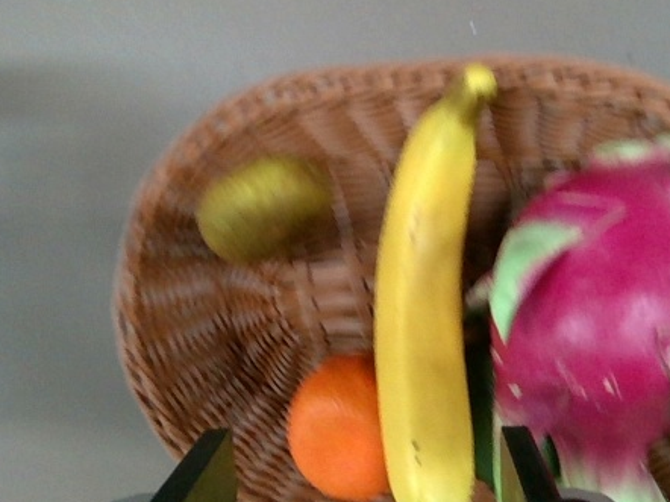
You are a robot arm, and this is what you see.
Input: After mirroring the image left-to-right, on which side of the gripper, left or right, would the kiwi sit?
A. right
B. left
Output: A
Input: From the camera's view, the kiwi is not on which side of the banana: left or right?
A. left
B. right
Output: B
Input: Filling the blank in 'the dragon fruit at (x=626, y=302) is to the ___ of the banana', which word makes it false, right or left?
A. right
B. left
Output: B
